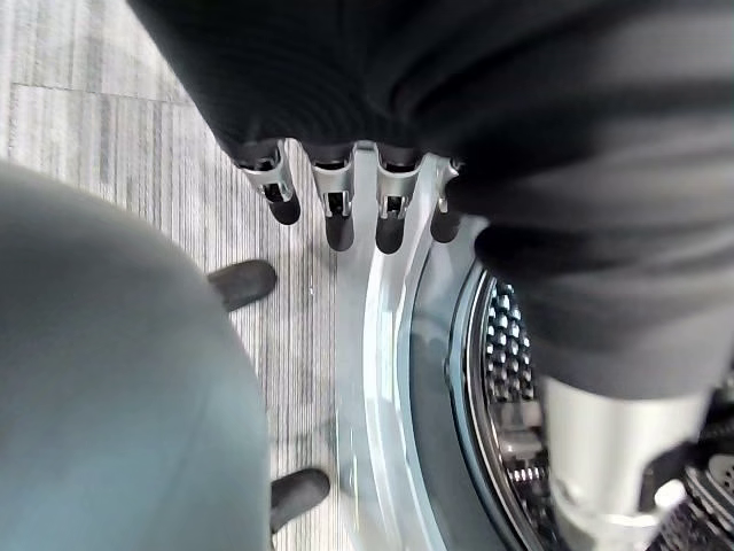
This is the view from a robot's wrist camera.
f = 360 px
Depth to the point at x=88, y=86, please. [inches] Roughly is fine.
Close to 21 inches.
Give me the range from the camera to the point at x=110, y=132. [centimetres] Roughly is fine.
Approximately 54 centimetres.
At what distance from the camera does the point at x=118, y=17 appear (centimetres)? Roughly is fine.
Around 54 centimetres.
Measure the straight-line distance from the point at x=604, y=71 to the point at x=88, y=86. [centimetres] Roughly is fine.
Roughly 72 centimetres in a straight line.
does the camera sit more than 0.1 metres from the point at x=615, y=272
No.
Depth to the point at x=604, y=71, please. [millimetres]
Somewhere near 49 millimetres.
